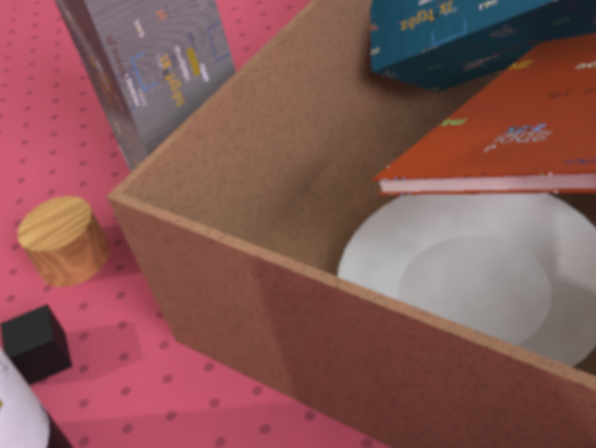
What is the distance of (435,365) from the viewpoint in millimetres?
319

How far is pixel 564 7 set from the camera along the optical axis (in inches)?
16.91

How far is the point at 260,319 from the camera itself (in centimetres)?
38.4

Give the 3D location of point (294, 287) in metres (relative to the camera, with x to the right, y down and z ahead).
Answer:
(-0.002, 0.027, 0.342)

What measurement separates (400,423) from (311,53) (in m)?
0.234

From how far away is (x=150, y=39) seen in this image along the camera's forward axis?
0.439m

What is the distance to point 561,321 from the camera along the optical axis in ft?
1.371

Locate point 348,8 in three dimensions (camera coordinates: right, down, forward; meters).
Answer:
(0.033, -0.141, 0.511)

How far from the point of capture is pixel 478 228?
47.7 cm

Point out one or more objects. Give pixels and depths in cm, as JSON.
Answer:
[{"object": "plate", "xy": [493, 267], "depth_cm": 45.7}, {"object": "cylinder", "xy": [64, 241], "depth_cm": 49.8}]

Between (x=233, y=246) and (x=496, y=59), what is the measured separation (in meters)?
0.251

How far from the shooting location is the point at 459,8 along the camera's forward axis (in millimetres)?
472

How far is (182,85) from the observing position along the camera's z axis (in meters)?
0.468
